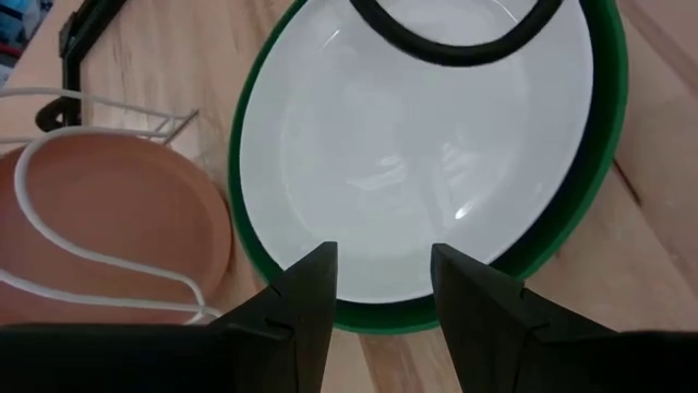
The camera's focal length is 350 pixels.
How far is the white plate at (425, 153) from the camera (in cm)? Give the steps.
Actual size ≈ 25.6 cm
Edge pixels: (229, 167), (610, 167)
Size in pixels = 610 − 229 = 381 px
Distance from the camera = focal length × actual size ÷ size in pixels = 350 × 25.6 ÷ 381 = 23.5 cm
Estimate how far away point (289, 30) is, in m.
0.28
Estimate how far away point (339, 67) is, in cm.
28.4
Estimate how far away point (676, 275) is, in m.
0.16
